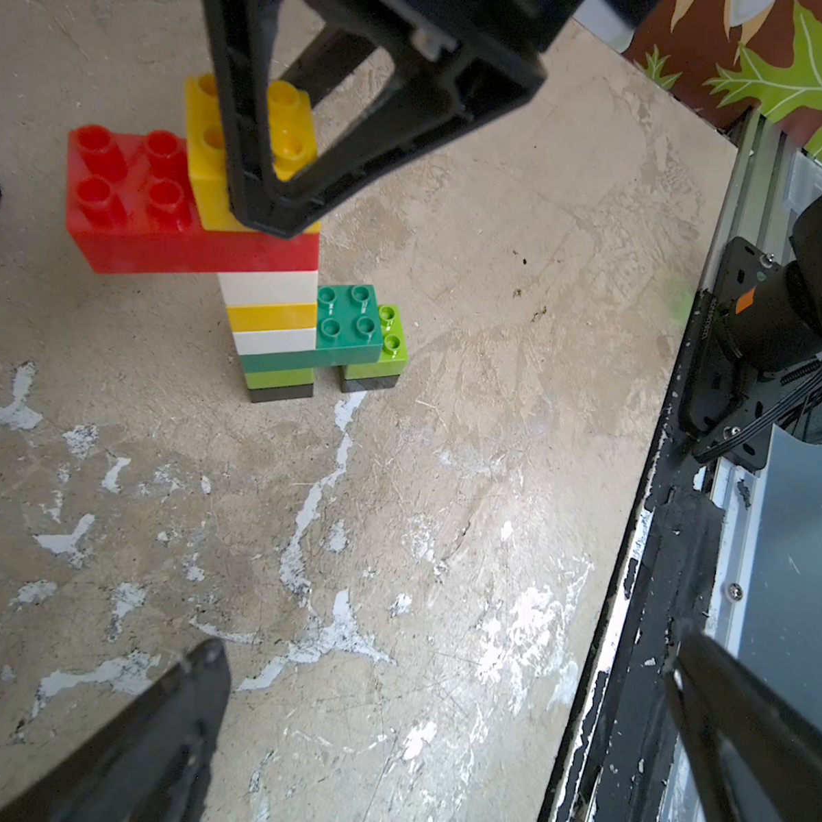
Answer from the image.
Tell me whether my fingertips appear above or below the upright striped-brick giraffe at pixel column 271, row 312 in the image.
below
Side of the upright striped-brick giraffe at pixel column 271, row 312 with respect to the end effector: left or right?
left
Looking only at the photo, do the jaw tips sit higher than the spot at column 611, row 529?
no
